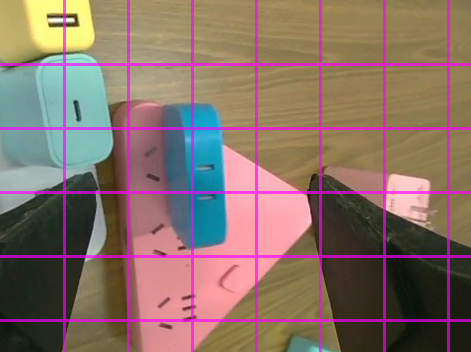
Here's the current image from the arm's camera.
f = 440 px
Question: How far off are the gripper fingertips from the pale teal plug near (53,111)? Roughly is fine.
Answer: 6 centimetres

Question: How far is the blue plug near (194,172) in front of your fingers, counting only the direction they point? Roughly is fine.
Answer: 2 centimetres

